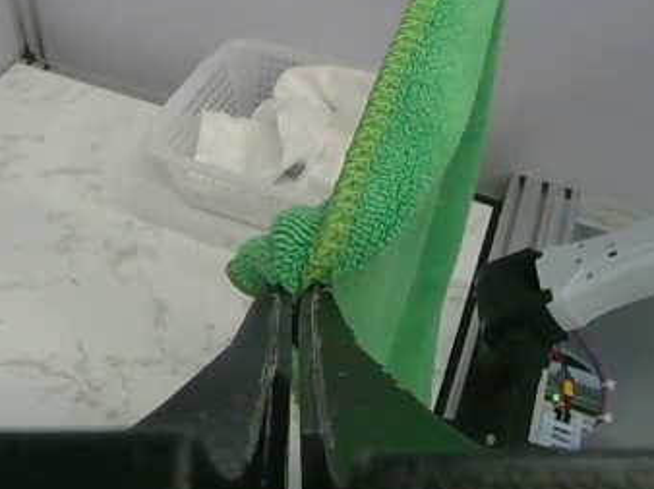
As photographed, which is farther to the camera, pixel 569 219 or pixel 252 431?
pixel 569 219

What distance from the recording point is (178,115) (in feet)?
2.910

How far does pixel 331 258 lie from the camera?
0.140m

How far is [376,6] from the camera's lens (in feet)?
2.937

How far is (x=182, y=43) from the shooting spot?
40.55 inches

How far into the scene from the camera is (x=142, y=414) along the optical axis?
725 mm

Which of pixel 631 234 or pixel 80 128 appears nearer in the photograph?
pixel 631 234

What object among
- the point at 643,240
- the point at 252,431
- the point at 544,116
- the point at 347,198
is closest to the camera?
the point at 252,431

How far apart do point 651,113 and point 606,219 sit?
14.7 centimetres

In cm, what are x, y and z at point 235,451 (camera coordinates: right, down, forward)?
(-0.8, 1.8, 6.9)

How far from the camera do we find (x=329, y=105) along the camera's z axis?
0.942 meters

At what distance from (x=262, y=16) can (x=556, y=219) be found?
1.479 ft

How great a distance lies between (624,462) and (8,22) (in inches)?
46.16

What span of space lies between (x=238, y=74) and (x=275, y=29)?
0.076 metres

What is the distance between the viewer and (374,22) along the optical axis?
911 mm

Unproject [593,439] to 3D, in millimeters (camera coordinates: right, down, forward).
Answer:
(256, 188, 751)

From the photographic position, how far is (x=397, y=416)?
0.269 ft

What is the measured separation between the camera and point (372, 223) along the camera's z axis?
147 millimetres

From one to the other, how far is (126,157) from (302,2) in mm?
296

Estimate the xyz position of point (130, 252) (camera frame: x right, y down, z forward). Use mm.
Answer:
(-223, 8, 855)

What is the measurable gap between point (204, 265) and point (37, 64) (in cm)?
50.0

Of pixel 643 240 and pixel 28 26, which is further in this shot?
pixel 28 26

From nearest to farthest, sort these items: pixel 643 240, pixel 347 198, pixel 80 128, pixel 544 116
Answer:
pixel 347 198, pixel 643 240, pixel 544 116, pixel 80 128
